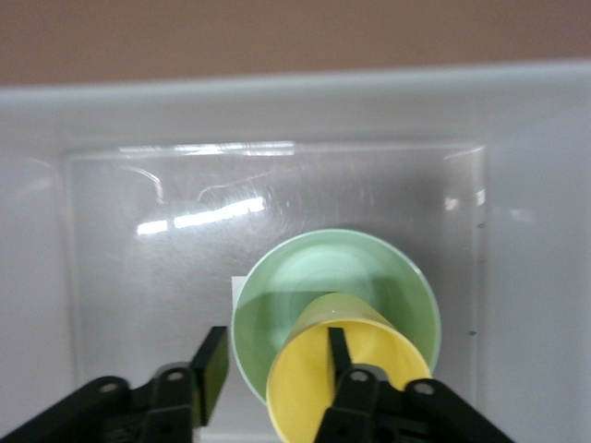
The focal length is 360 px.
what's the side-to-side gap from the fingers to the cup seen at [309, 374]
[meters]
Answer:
0.017 m right
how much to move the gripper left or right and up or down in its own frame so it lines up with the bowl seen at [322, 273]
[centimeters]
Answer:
2.7 cm right, then 2.2 cm up
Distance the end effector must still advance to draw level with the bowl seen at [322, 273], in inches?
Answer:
~3.4 in
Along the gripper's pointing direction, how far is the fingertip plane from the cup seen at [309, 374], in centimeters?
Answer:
~2.9 cm
